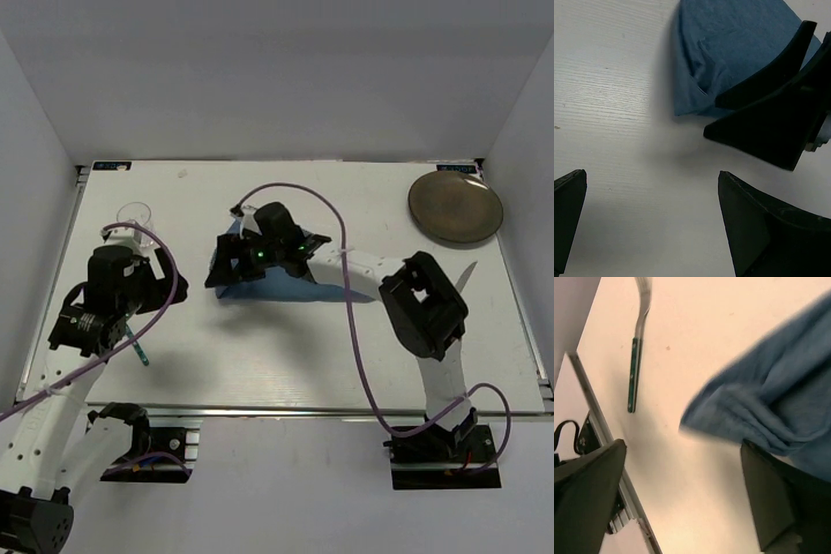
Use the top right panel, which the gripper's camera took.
For alignment with the cloth at pixel <725, 43>, the direction of travel is right.
Measured along the approach axis, the fingertips are short of the cloth at pixel <725, 43> by 11 in.
